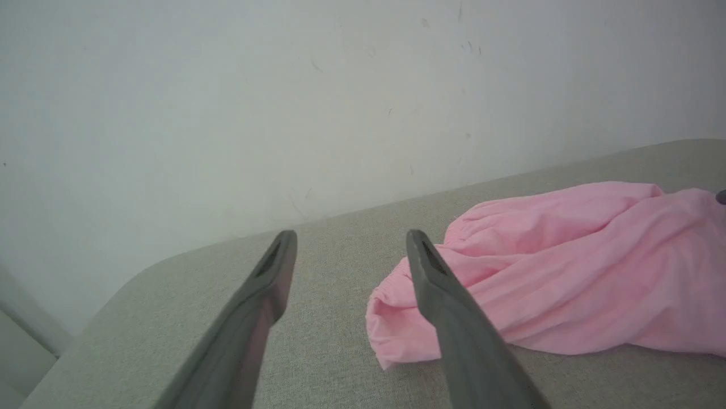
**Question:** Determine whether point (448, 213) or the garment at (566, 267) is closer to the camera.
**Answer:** garment at (566, 267)

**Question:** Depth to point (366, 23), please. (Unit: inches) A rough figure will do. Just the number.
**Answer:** 18

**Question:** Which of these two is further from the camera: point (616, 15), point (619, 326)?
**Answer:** point (616, 15)

